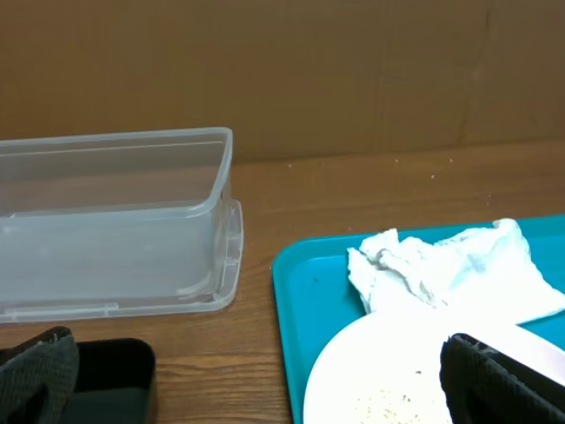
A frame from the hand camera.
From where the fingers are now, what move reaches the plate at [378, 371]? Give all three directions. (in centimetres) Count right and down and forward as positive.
7.9, 13.6, 11.3
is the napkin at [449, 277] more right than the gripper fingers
Yes.
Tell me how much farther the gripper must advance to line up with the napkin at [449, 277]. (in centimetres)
18.6
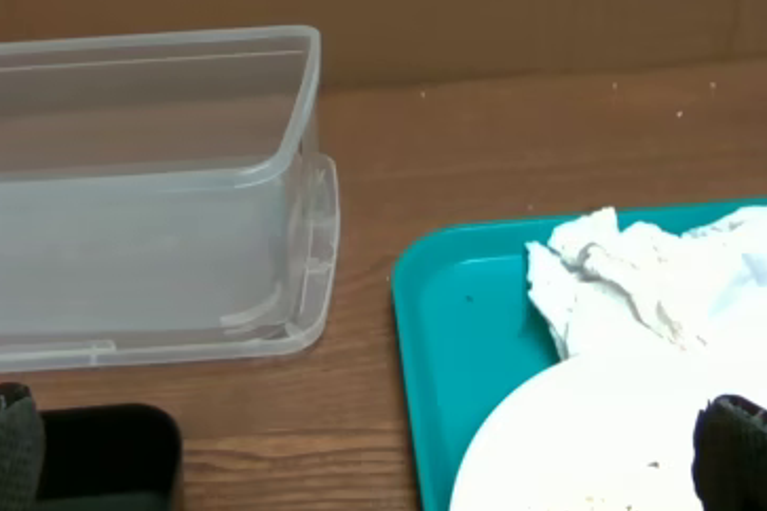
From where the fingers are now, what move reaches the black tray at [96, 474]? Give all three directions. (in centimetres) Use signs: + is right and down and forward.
-10.9, 15.2, 12.0
